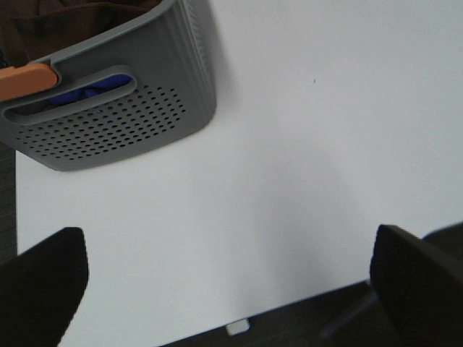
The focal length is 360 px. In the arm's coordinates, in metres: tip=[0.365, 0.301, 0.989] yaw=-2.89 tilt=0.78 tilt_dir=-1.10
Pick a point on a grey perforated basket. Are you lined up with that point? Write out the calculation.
Grey perforated basket: at (166, 104)
Going straight down, the gripper lands at: (279, 289)
Offset right in the image ≈ -0.106 m
Offset up in the image ≈ 0.180 m
Image right, in the arm's axes = (cos(yaw), sin(yaw)) = (cos(-2.89), sin(-2.89)) = (-0.969, -0.249)
Image up, in the arm's axes = (-sin(yaw), cos(yaw)) = (0.249, -0.969)
Move = offset right × image right + offset up × image up = -0.106 × (-0.969, -0.249) + 0.180 × (0.249, -0.969) = (0.148, -0.148) m
Target = tip + move = (0.365, 0.301) + (0.148, -0.148) = (0.513, 0.153) m
Distance to move = √(0.148² + (-0.148)²) = 0.209 m
Lined up (within 0.02 m)? 0.209 ≥ 0.02, so no
